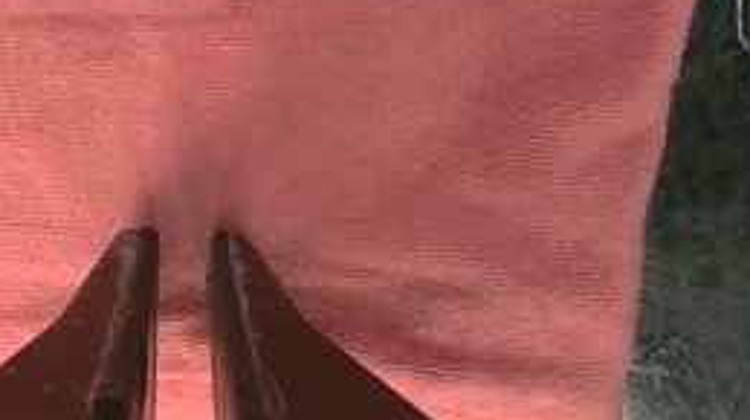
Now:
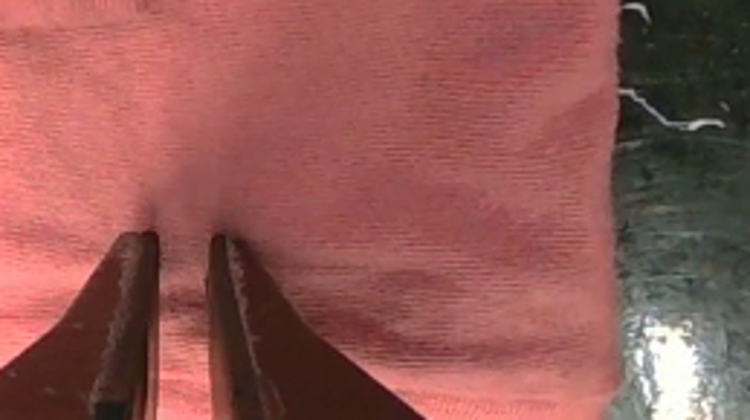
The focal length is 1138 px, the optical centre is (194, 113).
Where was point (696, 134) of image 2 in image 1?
out of view
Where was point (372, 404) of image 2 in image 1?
on the gripper
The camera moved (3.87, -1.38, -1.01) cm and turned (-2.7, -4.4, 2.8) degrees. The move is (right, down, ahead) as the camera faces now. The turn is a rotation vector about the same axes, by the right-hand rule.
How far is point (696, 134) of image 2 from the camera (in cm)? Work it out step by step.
In image 1: out of view, so can't triangulate
Estimated depth: about 12.9 cm
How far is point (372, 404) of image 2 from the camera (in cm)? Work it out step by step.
In image 1: it moves with the camera, so can't triangulate
Estimated depth: about 9.1 cm
